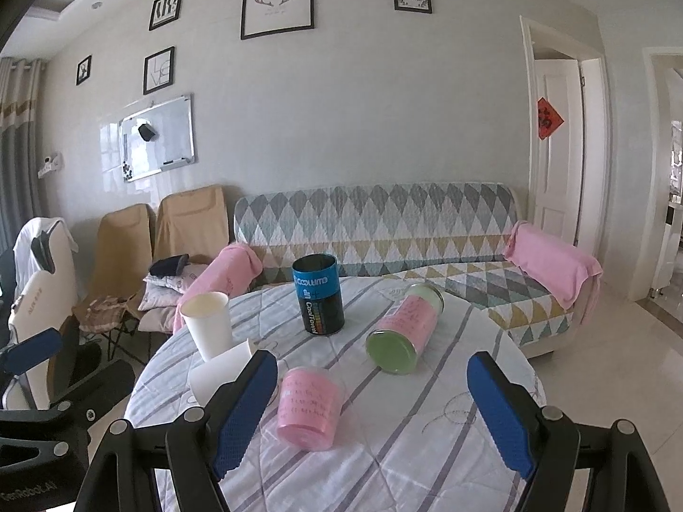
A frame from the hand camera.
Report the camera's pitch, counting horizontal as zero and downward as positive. 20 degrees
